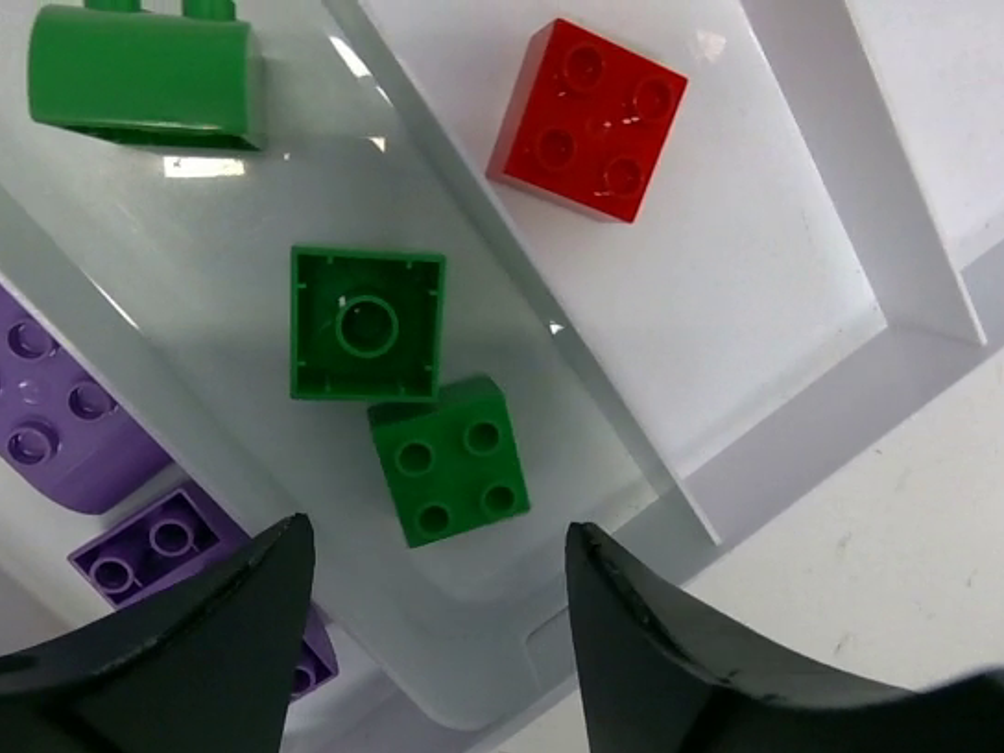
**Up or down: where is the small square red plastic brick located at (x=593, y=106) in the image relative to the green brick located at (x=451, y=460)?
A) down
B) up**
B

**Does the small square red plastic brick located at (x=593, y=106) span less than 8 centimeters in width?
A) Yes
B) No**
A

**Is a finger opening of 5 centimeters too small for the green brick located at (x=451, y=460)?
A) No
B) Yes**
A

